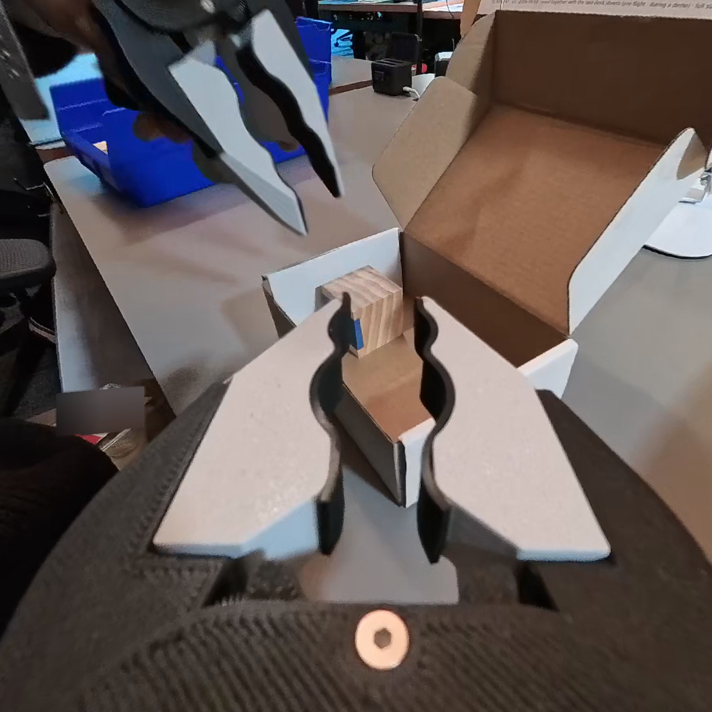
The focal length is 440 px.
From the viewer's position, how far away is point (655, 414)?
23.4cm

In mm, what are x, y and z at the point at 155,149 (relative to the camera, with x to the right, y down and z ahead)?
(-211, -222, 473)

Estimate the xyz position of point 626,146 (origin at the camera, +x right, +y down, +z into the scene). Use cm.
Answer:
(14.2, -11.0, 21.5)

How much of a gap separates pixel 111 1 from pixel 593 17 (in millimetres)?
221

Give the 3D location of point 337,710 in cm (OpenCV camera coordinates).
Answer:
(-0.2, 3.6, 4.6)

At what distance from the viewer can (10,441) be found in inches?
11.81

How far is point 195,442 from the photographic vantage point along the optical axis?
8.3cm

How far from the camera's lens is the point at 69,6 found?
0.211 metres

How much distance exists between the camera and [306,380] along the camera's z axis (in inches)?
3.80

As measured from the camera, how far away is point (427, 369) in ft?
0.349

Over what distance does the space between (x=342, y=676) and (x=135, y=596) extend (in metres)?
0.030

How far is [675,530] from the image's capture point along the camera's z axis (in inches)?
2.51

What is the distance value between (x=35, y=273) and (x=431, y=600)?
1.299 feet

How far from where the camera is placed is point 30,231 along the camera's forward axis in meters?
0.816

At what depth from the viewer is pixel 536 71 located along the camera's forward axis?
0.243 metres
